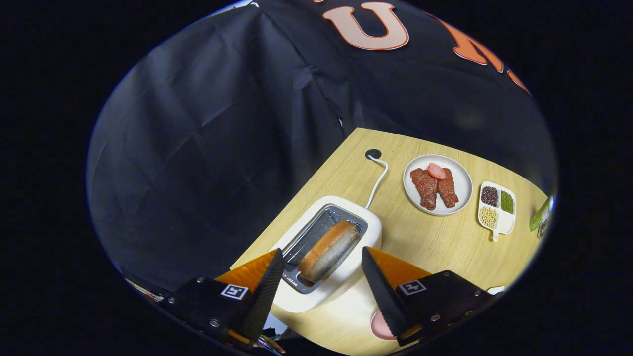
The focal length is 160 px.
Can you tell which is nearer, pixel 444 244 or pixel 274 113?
pixel 444 244

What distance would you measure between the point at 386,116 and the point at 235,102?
2.391 feet

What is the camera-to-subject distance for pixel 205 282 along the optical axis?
59mm

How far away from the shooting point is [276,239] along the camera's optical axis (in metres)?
0.428

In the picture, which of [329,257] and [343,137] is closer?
[329,257]

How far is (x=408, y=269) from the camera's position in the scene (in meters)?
0.088

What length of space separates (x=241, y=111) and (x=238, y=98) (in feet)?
0.238

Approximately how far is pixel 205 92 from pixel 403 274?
811 mm

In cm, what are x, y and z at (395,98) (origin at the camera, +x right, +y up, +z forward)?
(32.0, 42.9, 55.2)

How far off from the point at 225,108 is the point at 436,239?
35.26 inches

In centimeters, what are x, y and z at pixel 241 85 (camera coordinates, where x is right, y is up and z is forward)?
(-36.6, 52.4, 53.9)

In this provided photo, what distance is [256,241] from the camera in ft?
1.461

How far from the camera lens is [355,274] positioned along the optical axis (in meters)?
0.187

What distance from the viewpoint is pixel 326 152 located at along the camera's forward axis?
1.029m

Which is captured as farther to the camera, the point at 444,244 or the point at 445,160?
the point at 445,160

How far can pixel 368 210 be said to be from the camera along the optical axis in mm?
225

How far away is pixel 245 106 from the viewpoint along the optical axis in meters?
0.606

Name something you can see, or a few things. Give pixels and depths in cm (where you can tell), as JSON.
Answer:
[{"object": "pink slice", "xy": [436, 170], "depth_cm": 35.5}, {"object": "small divided dish", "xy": [505, 223]}, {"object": "white cord", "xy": [379, 179]}, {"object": "dark round port", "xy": [373, 154], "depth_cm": 53.1}, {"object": "white toaster", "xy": [369, 229], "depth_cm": 20.4}, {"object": "pale wooden bench", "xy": [435, 247], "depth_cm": 27.1}]
